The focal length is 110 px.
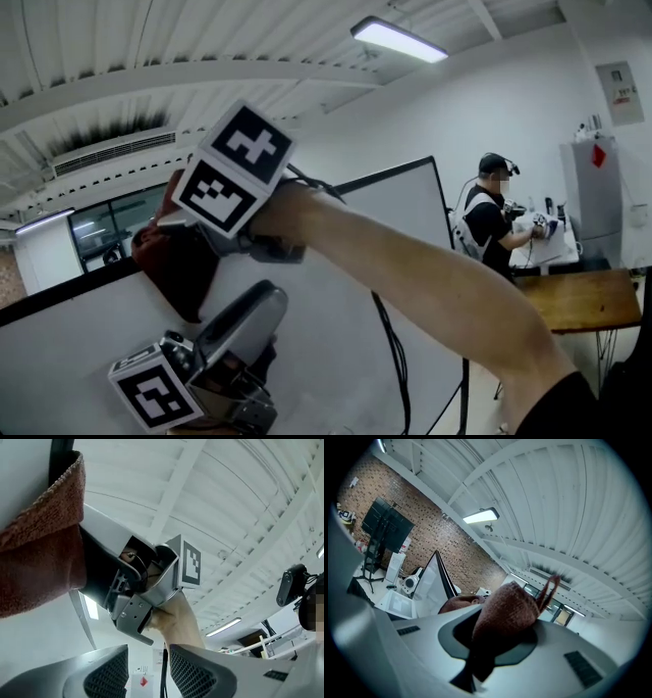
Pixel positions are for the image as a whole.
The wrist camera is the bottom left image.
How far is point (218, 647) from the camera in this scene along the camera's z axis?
343.6 cm

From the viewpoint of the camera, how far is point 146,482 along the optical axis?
95.1cm

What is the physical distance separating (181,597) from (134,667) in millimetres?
2945

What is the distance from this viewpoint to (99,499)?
0.99 meters

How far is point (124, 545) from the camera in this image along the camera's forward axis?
114 millimetres

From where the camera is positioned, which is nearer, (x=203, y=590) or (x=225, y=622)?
(x=203, y=590)

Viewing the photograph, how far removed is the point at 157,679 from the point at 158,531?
9.890ft

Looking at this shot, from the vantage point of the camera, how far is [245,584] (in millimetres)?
2015

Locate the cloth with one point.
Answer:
(18, 571)

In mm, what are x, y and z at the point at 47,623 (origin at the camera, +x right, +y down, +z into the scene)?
(-2605, 1174, 1606)

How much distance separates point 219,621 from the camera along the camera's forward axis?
3.23 metres

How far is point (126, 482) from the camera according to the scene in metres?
0.93

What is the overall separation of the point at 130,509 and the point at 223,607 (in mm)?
2859

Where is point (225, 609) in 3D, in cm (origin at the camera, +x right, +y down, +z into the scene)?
(168.9, 102.9, 268.1)

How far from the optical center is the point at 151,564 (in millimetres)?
140

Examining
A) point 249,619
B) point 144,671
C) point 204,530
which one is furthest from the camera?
point 249,619

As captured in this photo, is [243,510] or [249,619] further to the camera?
[249,619]

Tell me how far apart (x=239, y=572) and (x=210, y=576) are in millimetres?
465
